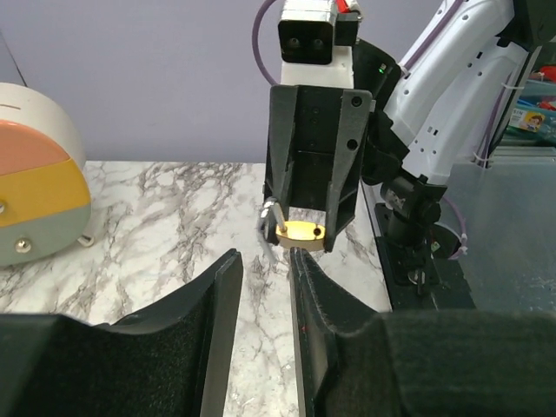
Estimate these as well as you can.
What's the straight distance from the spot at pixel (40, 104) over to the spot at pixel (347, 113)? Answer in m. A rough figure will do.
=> 0.52 meters
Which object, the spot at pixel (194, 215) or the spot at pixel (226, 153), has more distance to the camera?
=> the spot at pixel (226, 153)
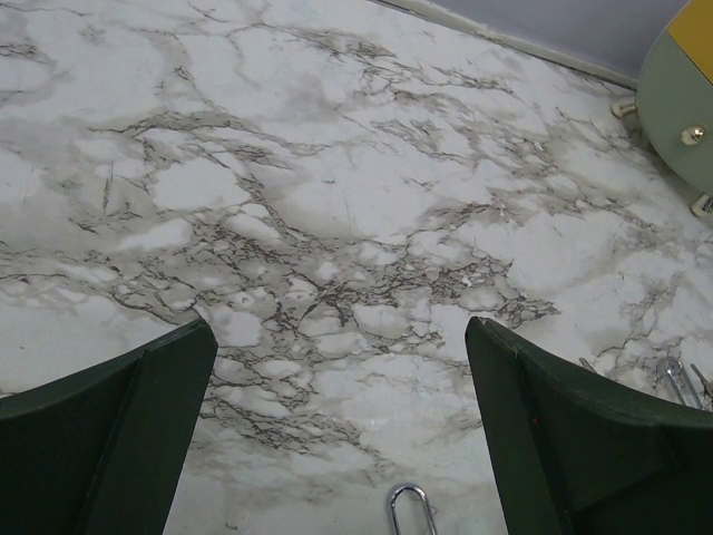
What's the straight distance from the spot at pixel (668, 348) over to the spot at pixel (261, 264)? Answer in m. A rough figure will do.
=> 0.37 meters
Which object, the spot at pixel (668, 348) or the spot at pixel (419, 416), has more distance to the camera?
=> the spot at pixel (668, 348)
